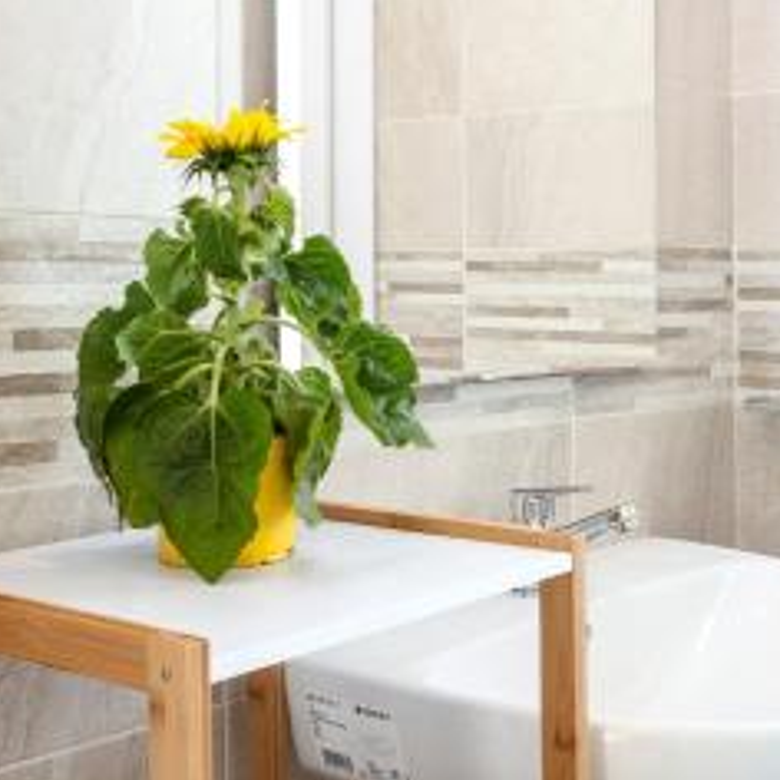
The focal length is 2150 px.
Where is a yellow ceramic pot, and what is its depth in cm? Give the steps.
Pixel: (266, 513)
Edge pixels: (163, 563), (292, 487)
Apparent size = sqrt((292 - 163)^2 + (563 - 487)^2) = 150 px
Actual size ≈ 11.4 cm
Depth = focal length * actual size / apparent size = 2150 * 11.4 / 150 = 163.4 cm
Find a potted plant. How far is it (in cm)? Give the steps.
Pixel: (226, 368)
Edge pixels: (213, 580), (256, 110)
Apparent size = sqrt((256 - 213)^2 + (580 - 110)^2) = 472 px
Actual size ≈ 35.6 cm
Depth = focal length * actual size / apparent size = 2150 * 35.6 / 472 = 162.2 cm
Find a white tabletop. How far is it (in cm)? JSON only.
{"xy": [266, 596], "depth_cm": 155.6}
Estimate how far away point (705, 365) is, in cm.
260.1
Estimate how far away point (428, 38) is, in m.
2.159
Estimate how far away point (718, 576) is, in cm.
221.8
